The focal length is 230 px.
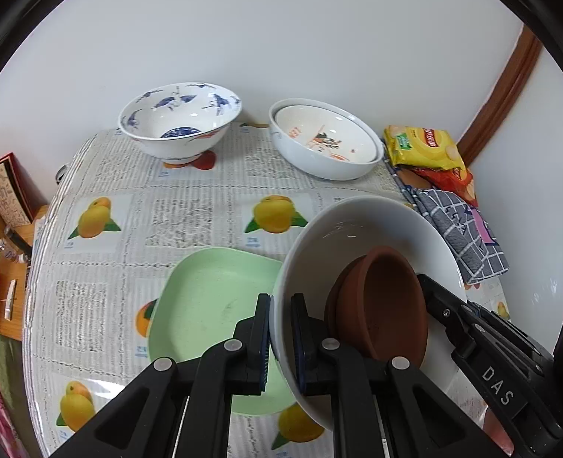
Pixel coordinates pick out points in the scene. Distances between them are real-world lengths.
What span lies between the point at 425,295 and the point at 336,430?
111 mm

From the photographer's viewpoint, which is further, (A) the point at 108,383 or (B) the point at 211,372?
(A) the point at 108,383

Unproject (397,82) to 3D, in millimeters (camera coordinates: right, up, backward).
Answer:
(253, 327, -379)

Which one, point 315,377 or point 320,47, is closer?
point 315,377

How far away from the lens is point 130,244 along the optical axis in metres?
0.226

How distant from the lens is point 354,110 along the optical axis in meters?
0.438

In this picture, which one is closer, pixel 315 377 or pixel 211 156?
pixel 315 377

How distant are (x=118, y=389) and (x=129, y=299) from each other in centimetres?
9.9

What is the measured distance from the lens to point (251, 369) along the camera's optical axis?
66 millimetres

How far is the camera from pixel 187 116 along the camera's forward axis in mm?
341

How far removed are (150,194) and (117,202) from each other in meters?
0.050

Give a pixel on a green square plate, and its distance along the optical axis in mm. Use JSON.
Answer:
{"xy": [209, 304], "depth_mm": 204}

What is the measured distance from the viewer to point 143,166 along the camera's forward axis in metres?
0.296

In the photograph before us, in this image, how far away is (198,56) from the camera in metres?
0.290

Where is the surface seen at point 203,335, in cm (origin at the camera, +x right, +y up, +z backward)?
(-7.2, -9.7, -18.6)

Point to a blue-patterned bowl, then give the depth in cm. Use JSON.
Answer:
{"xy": [180, 118], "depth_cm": 33.7}

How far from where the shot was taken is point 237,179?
1.045 ft

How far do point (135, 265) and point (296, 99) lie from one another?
1.228ft

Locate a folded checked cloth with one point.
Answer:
[461,233]

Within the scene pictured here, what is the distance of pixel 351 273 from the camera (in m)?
0.098
